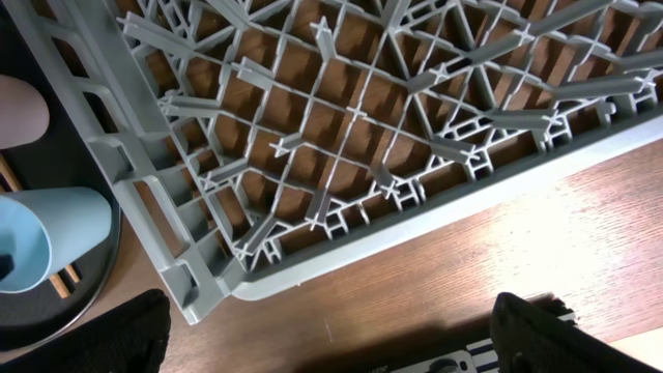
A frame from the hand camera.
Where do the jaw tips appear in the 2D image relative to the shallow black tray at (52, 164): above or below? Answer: The jaw tips appear below the shallow black tray at (52, 164) in the 2D image.
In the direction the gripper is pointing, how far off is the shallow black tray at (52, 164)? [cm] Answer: About 22.9 cm along the axis.
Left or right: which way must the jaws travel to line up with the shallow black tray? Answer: Confirmed: left.
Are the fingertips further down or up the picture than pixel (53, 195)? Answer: In the picture, the fingertips appear further down.
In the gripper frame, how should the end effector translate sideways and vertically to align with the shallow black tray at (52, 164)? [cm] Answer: Shift 27.0 cm to the left and 4.4 cm down.
